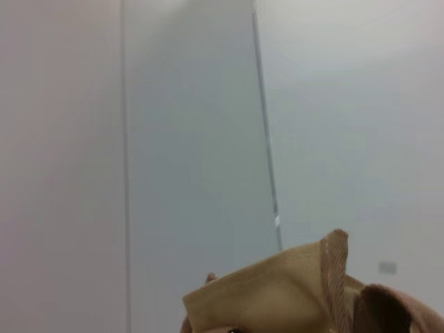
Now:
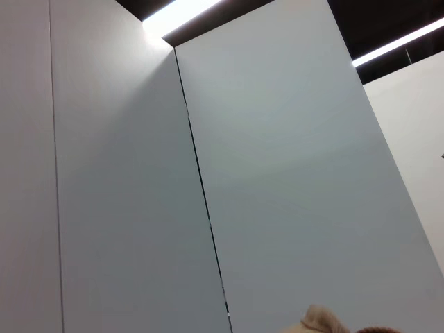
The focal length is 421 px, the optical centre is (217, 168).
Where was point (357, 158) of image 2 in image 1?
[430, 62]
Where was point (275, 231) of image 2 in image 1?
[330, 135]
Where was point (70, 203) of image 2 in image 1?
[133, 88]
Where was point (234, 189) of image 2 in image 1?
[293, 92]
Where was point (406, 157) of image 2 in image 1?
out of view
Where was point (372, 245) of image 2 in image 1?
[432, 153]
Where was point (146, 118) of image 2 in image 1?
[207, 11]
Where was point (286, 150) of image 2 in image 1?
[353, 52]
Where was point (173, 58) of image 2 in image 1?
out of view
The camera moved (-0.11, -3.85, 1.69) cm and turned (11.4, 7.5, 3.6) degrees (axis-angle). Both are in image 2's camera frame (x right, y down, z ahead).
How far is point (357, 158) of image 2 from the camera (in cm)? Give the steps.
Match in image 1: (430, 62)
Lens distortion: small
Corrected for the turn = (430, 62) rotated by (-11.4, -7.5, -3.6) degrees = (356, 141)
Parallax in y = 141 − 158 = -17 px
Pixels from centre = 141 − 168 = -27 px
Depth = (focal length × move down − pixels from centre × move ahead) / parallax = (421 × (-3.85) − (-27) × 1.69) / (-17) = (-1620.85 − (-45.63)) / (-17) = -1575.22 / (-17) = 92.7 cm
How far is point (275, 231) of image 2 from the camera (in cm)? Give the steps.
Match in image 1: (330, 135)
Lens distortion: small
Corrected for the turn = (330, 135) rotated by (-11.4, -7.5, -3.6) degrees = (273, 214)
Parallax in y = 214 − 231 = -17 px
Pixels from centre = 214 − 168 = 46 px
Depth = (focal length × move down − pixels from centre × move ahead) / parallax = (421 × (-3.85) − 46 × 1.69) / (-17) = (-1620.85 − 77.74) / (-17) = -1698.59 / (-17) = 99.9 cm
